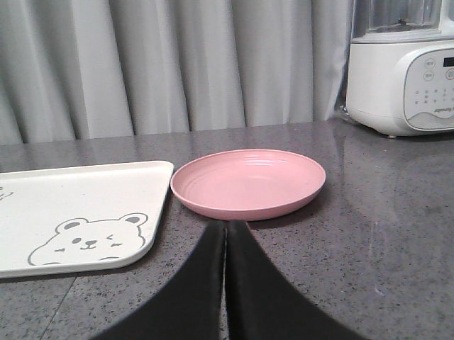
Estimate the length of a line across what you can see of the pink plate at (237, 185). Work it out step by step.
True span: about 18.7 cm
Edges: (170, 185), (322, 185)
Span in pixels = 322 - 170 = 152 px
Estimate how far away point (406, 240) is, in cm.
34.6
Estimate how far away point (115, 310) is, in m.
0.28
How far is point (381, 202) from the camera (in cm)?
42.2
